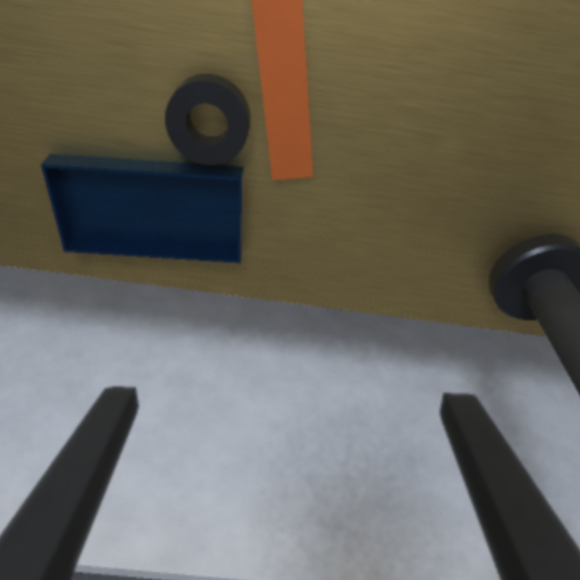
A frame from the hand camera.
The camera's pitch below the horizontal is 52°.
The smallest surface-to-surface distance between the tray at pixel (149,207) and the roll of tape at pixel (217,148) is 0.8 cm.
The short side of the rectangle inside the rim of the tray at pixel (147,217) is 8.0 cm.
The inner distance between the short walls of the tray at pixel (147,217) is 15.7 cm.
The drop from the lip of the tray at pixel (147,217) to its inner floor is 1.8 cm.
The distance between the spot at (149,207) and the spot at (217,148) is 9.3 cm.
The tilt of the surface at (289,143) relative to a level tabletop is 0°.
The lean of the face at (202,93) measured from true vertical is 90°.
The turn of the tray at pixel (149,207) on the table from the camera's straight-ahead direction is 87°.
